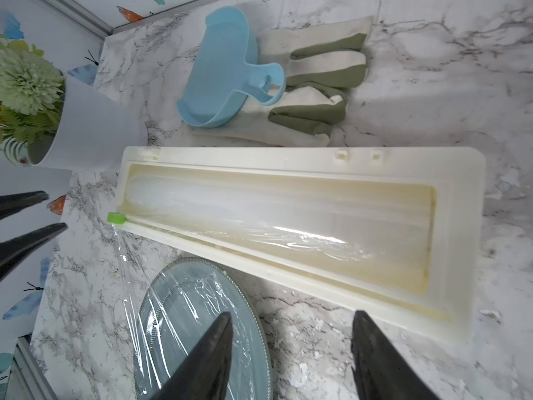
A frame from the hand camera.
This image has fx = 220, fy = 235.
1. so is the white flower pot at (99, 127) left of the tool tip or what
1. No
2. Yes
2
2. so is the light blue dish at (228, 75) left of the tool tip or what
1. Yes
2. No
1
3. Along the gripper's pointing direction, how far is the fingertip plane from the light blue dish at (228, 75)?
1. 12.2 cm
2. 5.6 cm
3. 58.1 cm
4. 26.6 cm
4
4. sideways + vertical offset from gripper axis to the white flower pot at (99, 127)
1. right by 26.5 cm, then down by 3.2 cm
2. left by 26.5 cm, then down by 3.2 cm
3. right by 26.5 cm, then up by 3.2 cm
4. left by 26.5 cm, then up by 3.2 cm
4
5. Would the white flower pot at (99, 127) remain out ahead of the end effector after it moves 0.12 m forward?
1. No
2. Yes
2
